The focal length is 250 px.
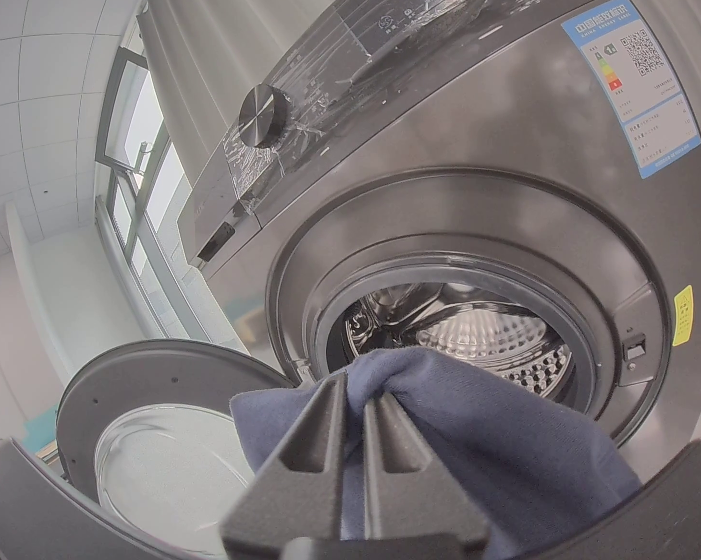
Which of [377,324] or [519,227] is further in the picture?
[377,324]

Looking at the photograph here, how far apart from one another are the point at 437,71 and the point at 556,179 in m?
0.107

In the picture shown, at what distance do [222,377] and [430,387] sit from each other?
1.053ft

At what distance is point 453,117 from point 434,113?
0.55 inches

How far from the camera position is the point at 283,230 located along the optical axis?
0.829 ft

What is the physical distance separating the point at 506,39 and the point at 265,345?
17.73 inches

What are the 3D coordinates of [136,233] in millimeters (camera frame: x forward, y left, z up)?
(2234, 2424, 453)

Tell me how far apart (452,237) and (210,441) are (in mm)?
382

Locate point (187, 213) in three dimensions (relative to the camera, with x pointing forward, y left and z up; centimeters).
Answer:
(34.3, 26.2, 10.0)

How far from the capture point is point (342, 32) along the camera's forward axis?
0.444 feet

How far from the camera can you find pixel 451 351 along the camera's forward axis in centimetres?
57.7

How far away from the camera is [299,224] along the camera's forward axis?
0.241 m

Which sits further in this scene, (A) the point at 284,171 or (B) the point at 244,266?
(B) the point at 244,266

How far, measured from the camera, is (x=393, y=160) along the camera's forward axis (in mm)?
171

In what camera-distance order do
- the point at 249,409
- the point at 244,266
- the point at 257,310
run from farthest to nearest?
the point at 257,310
the point at 244,266
the point at 249,409

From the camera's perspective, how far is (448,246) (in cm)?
19.1

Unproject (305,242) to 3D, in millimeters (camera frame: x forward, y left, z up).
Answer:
(254, 47, 39)

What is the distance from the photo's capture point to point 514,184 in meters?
0.143

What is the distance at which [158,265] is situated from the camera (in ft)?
7.634

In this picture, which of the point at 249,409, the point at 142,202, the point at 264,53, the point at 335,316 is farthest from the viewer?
the point at 142,202

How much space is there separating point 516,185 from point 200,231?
38.1cm

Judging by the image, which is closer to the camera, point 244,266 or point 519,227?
point 519,227

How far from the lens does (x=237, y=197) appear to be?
253mm
